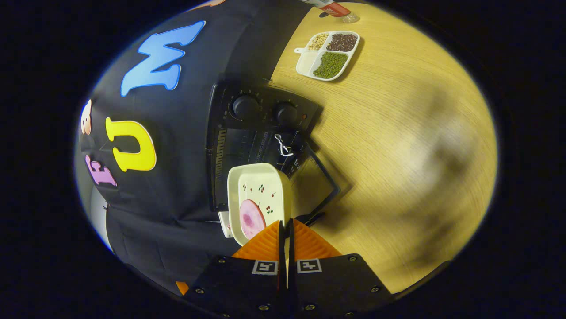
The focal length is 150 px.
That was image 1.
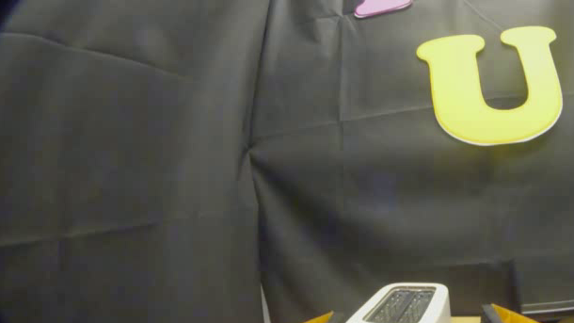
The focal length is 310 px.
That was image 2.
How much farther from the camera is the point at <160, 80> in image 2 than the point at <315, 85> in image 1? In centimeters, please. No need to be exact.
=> 45
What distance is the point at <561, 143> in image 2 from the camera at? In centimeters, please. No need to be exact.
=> 43
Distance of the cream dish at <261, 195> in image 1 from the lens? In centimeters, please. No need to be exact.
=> 18
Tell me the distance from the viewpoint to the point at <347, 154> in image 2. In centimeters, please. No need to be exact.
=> 73
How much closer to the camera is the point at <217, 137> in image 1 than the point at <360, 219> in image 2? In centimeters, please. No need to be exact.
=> 50
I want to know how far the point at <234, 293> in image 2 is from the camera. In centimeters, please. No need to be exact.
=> 70
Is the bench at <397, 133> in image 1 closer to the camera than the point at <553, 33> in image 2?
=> Yes.
